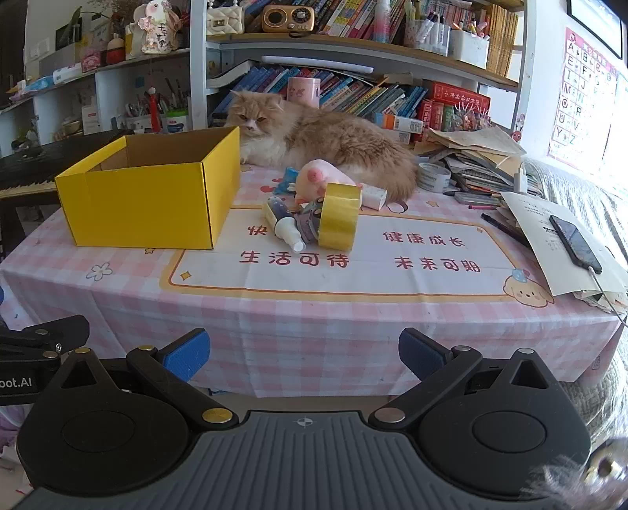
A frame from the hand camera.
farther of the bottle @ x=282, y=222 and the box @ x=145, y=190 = The bottle.
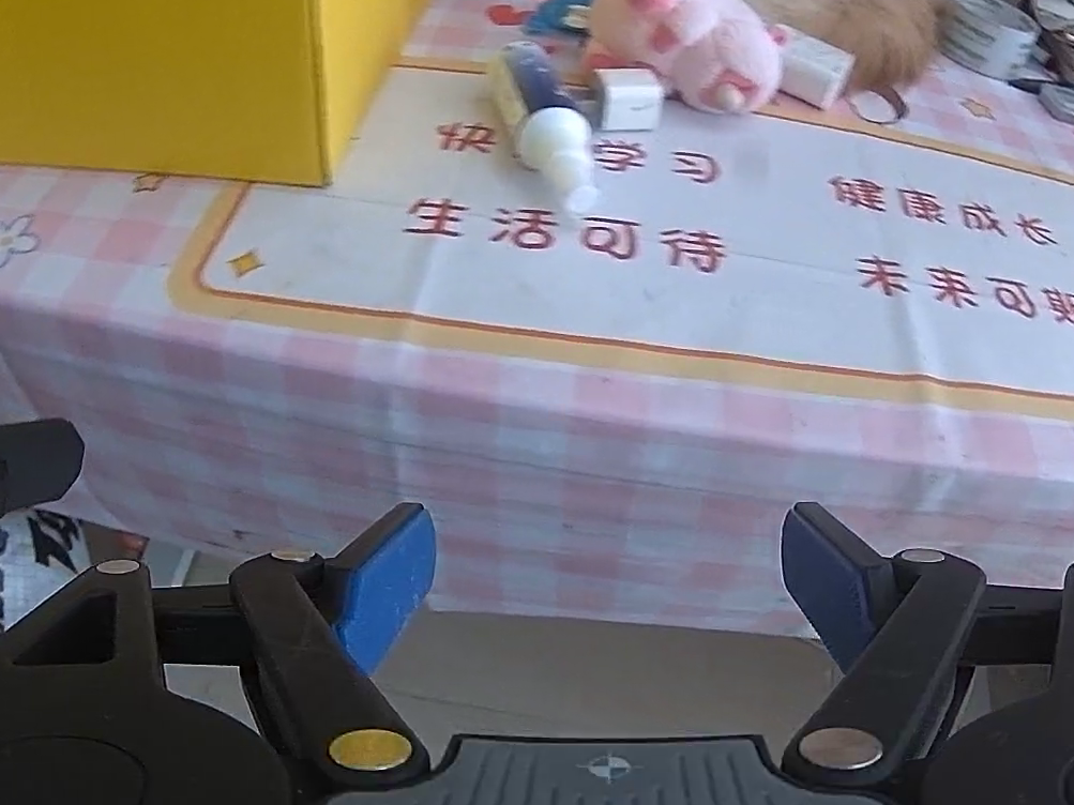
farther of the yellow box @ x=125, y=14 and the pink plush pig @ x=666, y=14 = The pink plush pig.
